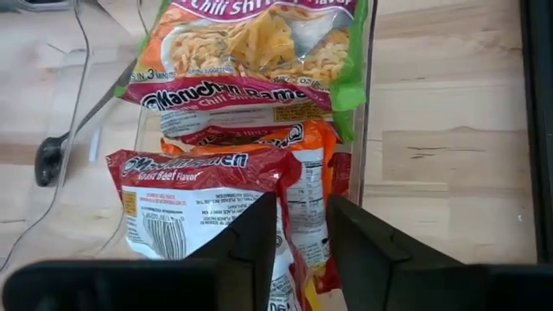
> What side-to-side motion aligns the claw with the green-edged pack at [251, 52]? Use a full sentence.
Measured left/right from the fingertips, the green-edged pack at [251, 52] sits 0.023 meters to the left.
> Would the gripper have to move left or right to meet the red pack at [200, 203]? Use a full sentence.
Relative to the gripper, the red pack at [200, 203] is on the left.
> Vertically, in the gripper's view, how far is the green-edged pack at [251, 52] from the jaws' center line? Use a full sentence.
Seen from the wrist camera, the green-edged pack at [251, 52] sits off the gripper axis vertically, at 0.055 meters up.
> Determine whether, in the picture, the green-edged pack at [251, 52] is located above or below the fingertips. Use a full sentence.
The green-edged pack at [251, 52] appears above the fingertips in the picture.
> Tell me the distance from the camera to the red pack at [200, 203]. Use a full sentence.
The red pack at [200, 203] lies at roughly 0.136 meters from the camera.
